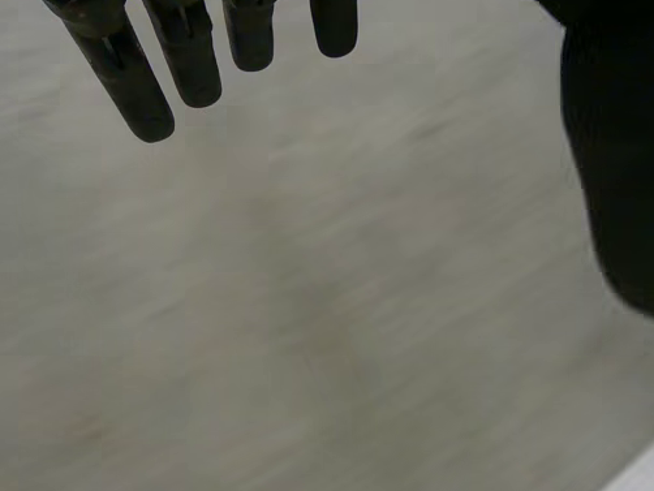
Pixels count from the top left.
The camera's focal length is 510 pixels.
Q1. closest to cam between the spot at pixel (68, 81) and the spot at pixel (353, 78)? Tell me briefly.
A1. Closer: the spot at pixel (68, 81)

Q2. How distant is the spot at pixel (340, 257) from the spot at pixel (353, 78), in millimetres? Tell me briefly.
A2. Estimated: 278 mm.

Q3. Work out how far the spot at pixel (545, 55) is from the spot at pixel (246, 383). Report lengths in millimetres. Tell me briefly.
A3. Around 749 mm.

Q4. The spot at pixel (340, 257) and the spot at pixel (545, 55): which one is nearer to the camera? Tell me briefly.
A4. The spot at pixel (340, 257) is the nearer one.

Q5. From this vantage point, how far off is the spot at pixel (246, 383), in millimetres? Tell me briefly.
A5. Looks like 610 mm.

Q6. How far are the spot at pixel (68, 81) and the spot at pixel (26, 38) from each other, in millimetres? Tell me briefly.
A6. Approximately 73 mm.

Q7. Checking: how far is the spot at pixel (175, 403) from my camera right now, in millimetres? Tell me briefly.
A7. Somewhere near 584 mm.

